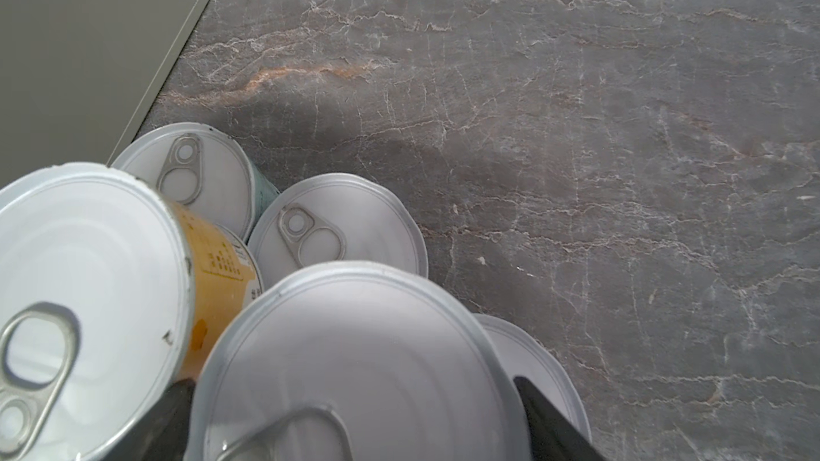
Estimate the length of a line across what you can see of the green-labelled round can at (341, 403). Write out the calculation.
Real size: about 7.2 cm
Edges: (192, 403), (520, 403)
Size in pixels = 520 - 192 = 328 px
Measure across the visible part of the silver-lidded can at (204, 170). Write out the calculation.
Real size: about 6.7 cm
Edges: (143, 135), (266, 206)
Size in pixels = sqrt((266 - 143)^2 + (206 - 135)^2) = 142 px
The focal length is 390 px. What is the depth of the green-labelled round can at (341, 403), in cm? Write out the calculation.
Depth = focal length * real size / size in pixels = 390 * 7.2 / 328 = 8.6 cm
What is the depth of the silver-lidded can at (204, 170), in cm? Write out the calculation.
Depth = focal length * real size / size in pixels = 390 * 6.7 / 142 = 18.4 cm
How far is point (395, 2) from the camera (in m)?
0.27
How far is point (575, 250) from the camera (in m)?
0.21
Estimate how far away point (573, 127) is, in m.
0.23
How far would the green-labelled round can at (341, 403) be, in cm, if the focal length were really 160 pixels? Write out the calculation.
Depth = focal length * real size / size in pixels = 160 * 7.2 / 328 = 3.5 cm
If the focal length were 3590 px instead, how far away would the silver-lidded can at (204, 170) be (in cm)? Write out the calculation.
Depth = focal length * real size / size in pixels = 3590 * 6.7 / 142 = 169.4 cm
